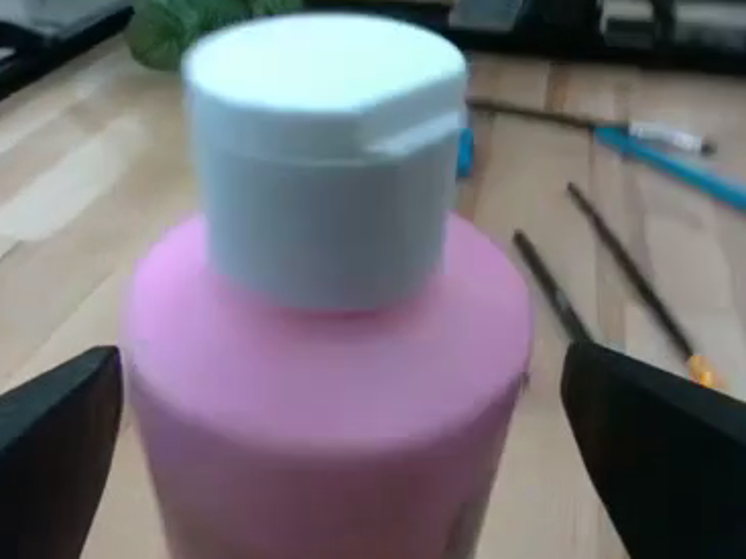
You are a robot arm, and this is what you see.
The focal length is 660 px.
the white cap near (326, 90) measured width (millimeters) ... 25
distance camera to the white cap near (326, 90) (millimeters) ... 57
